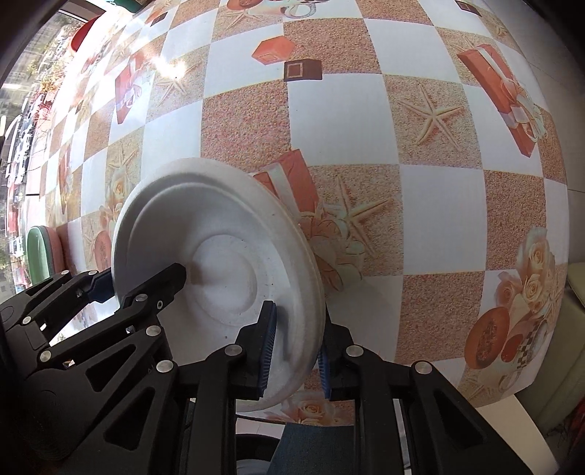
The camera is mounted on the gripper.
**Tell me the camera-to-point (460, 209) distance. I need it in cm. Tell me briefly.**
Looks like 10.6 centimeters.

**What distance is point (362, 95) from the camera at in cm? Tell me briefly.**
10.8 centimeters, roughly.

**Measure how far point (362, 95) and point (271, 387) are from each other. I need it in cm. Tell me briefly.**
Estimated: 16.4 centimeters.

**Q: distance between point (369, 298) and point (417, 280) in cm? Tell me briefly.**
Just about 3.1 centimeters.

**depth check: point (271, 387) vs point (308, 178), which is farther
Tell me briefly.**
point (308, 178)

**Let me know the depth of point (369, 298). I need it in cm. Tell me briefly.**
Looks like 12.4 centimeters.

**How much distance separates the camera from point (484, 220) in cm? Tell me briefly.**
Close to 10.2 centimeters.

